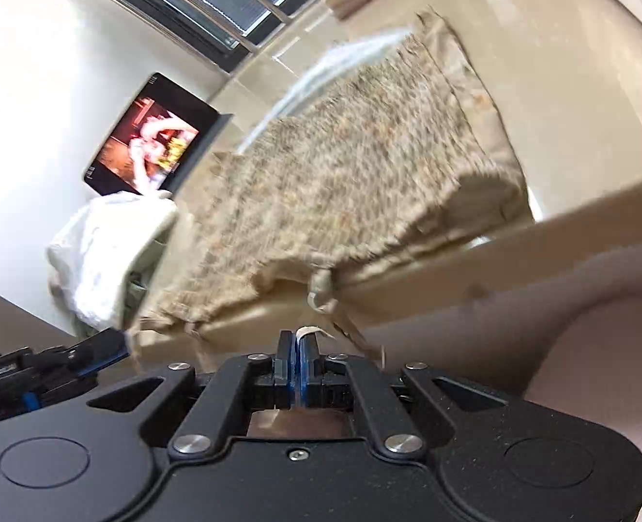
Is the spot at pixel (565, 19) at less than 14 in from the camera? Return a boolean. Answer: true
Which is closer: the spot at pixel (152, 385), the spot at pixel (291, 516)? Answer: the spot at pixel (291, 516)
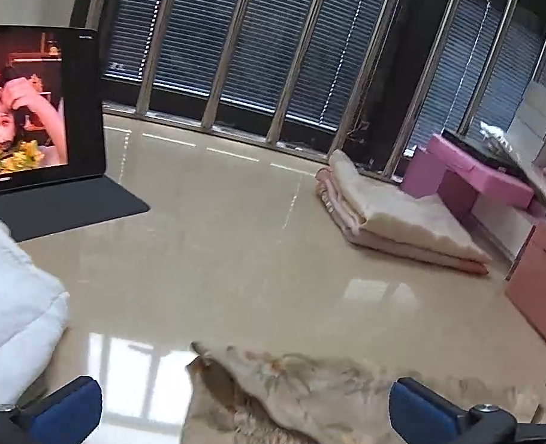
Is the spot at pixel (543, 330) at less than 40 in from the camera? Return a boolean. Answer: true
Which is closer: the spot at pixel (35, 95), the spot at pixel (521, 177)? Answer: the spot at pixel (35, 95)
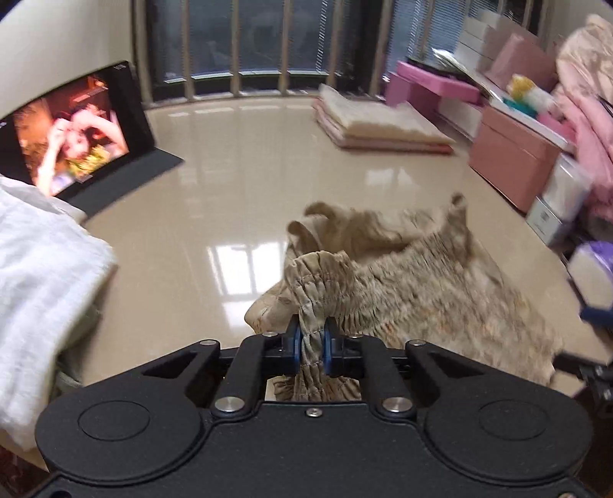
Is the spot at pixel (123, 293) at less than 12 in from the camera? Return a boolean. Answer: true
Which is closer: the spot at pixel (548, 205), the spot at pixel (551, 344)? Answer: the spot at pixel (551, 344)
